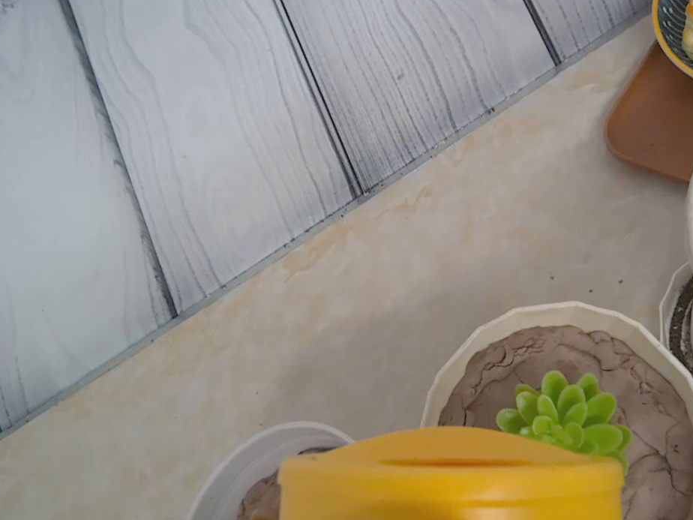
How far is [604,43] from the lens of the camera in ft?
1.524

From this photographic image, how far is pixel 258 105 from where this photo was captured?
1.464ft

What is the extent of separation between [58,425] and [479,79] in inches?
20.71

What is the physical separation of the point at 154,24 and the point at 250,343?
248mm

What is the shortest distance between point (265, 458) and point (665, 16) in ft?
1.476

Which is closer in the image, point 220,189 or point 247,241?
point 220,189

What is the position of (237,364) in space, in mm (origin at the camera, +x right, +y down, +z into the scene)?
(-96, 94, 486)

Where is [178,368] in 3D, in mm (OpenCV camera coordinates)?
(-157, 102, 517)

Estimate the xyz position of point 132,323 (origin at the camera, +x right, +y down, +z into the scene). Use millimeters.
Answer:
(-211, 65, 558)

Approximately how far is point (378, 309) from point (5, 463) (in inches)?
16.52

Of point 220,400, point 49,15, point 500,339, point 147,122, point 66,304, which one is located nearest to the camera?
point 500,339

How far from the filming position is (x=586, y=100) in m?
0.442

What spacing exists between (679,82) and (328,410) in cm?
39.5

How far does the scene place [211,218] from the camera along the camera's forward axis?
1.646 feet

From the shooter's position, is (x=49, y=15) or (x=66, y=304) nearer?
(x=49, y=15)

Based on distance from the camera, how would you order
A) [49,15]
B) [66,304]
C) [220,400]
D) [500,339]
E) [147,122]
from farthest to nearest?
1. [66,304]
2. [220,400]
3. [147,122]
4. [49,15]
5. [500,339]

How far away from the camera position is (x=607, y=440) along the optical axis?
0.201m

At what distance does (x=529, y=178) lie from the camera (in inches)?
17.04

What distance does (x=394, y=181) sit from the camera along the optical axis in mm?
499

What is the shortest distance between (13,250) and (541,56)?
1.610 feet

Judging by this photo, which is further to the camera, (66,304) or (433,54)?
(66,304)

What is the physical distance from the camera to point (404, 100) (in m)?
0.472

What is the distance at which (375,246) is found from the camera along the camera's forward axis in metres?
0.475
